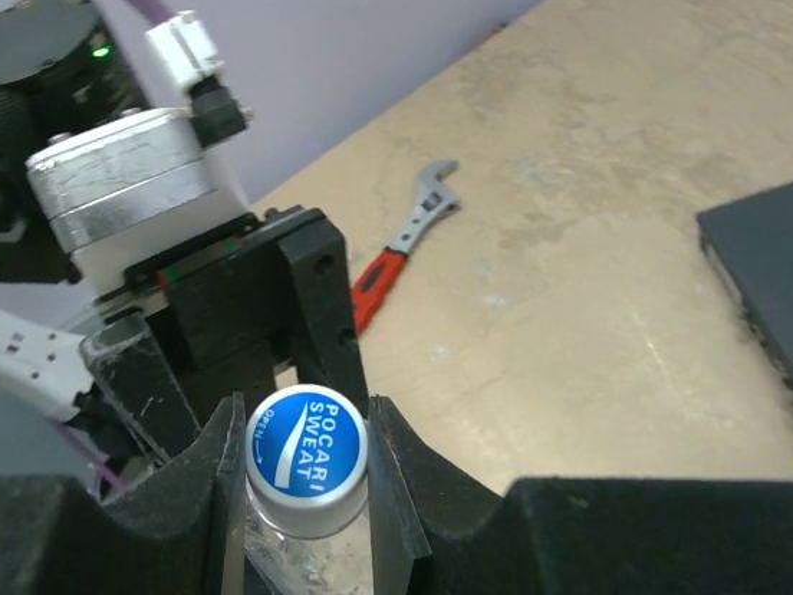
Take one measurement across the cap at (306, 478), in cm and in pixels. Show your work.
Physical span: about 3.1 cm
Edge pixels: (306, 384), (306, 538)
Apparent span = 538 - 384 = 154 px
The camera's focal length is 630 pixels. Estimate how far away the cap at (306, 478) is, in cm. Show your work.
Distance = focal length * physical span / apparent span = 630 * 3.1 / 154 = 12.7 cm
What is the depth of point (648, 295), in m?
0.507
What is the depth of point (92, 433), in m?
0.526
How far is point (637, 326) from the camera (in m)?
0.497
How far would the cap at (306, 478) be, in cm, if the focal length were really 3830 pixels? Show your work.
Distance = focal length * physical span / apparent span = 3830 * 3.1 / 154 = 77.1 cm
